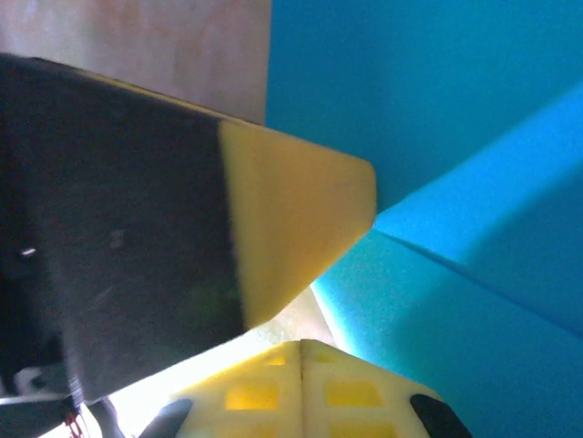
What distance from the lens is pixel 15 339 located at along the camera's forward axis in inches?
2.61

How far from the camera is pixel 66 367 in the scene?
6.7 centimetres

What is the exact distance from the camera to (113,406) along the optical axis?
279 millimetres

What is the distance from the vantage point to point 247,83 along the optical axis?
0.339ft

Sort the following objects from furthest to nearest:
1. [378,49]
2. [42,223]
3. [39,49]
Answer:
[39,49] > [378,49] > [42,223]

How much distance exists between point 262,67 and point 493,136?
62 mm

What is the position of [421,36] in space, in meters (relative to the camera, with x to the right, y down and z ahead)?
(0.026, -0.036, 0.069)

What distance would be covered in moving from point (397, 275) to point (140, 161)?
6.2 centimetres

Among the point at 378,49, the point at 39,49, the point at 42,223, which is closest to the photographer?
the point at 42,223

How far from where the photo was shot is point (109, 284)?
5.7cm

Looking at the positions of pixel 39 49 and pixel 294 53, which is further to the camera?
pixel 39 49

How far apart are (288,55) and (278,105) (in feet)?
0.04

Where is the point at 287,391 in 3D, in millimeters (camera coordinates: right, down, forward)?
(-1, 32, 66)

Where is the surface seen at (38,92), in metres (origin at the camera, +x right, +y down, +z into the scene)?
(-0.035, -0.018, 0.049)

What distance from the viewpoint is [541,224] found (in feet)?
0.21

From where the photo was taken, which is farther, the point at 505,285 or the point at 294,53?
the point at 294,53

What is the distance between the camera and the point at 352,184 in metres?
0.07

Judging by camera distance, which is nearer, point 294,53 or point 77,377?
point 77,377

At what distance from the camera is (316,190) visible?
0.07m

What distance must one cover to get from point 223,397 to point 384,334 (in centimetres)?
4.4

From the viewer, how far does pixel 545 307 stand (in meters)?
0.07

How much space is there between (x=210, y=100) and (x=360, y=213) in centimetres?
6.8

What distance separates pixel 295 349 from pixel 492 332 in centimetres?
4.3
